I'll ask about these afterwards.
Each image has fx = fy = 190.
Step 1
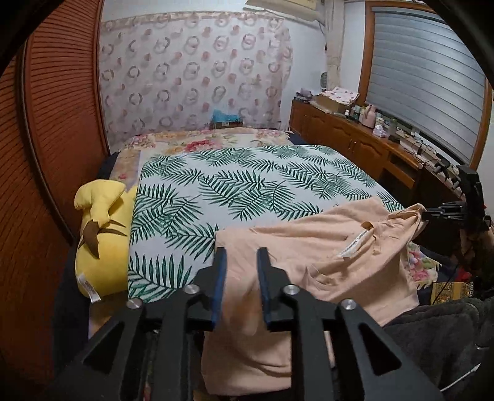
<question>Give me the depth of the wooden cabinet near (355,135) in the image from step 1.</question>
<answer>1385 millimetres</answer>
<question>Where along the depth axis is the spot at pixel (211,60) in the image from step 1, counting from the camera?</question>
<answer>1583 millimetres</answer>
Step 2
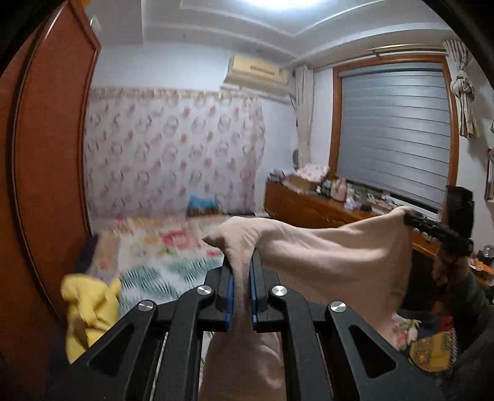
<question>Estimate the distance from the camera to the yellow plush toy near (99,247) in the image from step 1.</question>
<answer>331 millimetres</answer>
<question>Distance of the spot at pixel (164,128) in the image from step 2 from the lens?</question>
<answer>1864 millimetres</answer>
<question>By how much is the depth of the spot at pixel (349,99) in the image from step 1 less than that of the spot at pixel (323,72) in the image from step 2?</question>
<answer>324 millimetres</answer>
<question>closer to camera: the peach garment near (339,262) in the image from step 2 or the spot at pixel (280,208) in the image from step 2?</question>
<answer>The peach garment near (339,262) in the image from step 2</answer>
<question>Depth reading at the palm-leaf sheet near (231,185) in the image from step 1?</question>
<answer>411 millimetres</answer>
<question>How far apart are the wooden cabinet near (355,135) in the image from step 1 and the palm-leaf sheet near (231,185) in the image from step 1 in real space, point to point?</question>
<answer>1532 millimetres</answer>
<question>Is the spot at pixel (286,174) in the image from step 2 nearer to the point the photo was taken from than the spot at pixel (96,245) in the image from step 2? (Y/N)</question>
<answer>N</answer>
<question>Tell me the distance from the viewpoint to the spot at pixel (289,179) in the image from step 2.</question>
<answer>2209 millimetres</answer>
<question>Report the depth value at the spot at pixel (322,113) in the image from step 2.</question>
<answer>2045 millimetres</answer>
